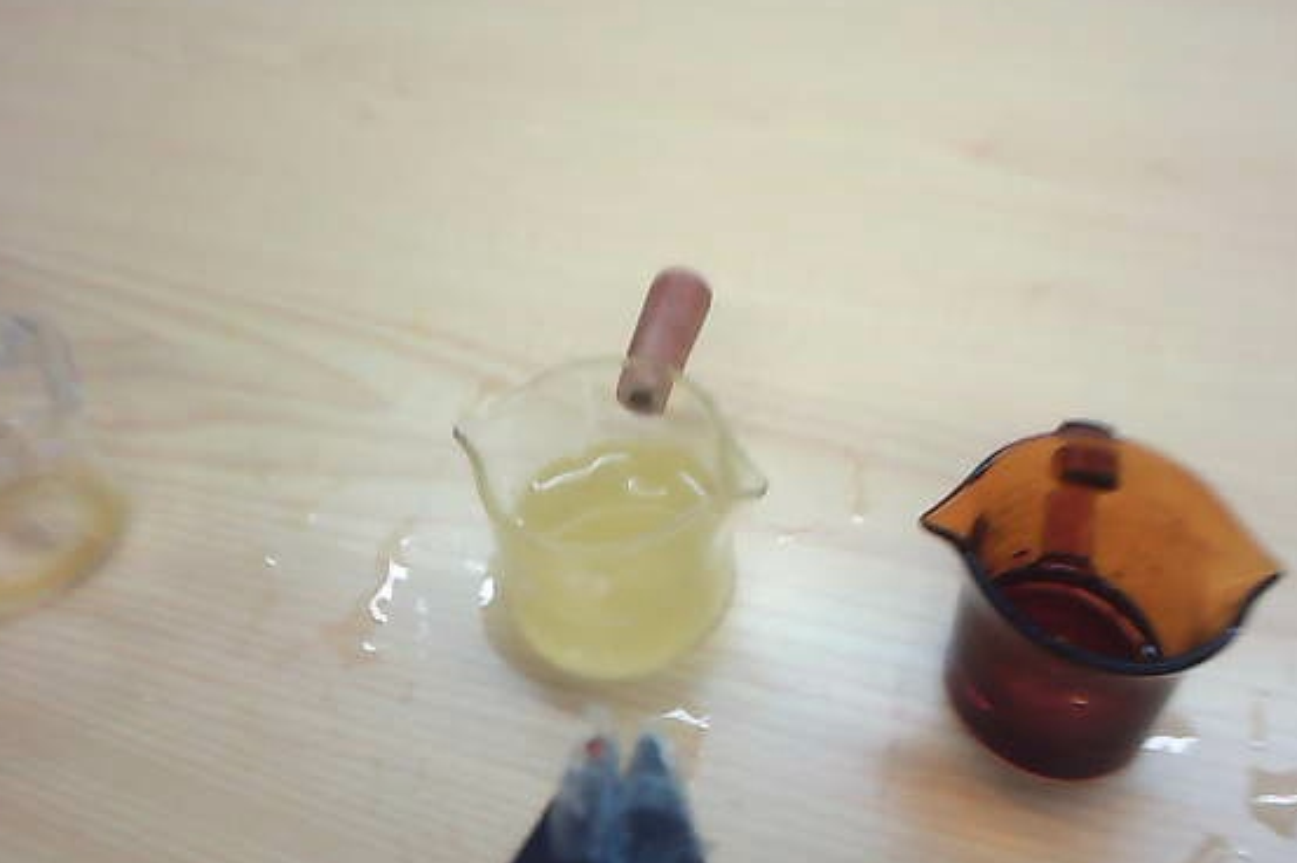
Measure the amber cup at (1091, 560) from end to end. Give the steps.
Physical span ≈ 7.7 cm
Opposite edges: (959, 716), (1175, 462)
Apparent span = √((1175 - 959)² + (716 - 462)²) = 333 px
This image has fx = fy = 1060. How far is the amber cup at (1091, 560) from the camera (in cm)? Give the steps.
Distance = focal length · physical span / apparent span = 1060 · 7.7 / 333 = 24.5 cm
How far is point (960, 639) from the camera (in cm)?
24.9
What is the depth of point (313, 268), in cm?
38.4
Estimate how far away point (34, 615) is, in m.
0.284
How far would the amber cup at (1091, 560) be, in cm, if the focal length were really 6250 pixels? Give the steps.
Distance = focal length · physical span / apparent span = 6250 · 7.7 / 333 = 144.5 cm
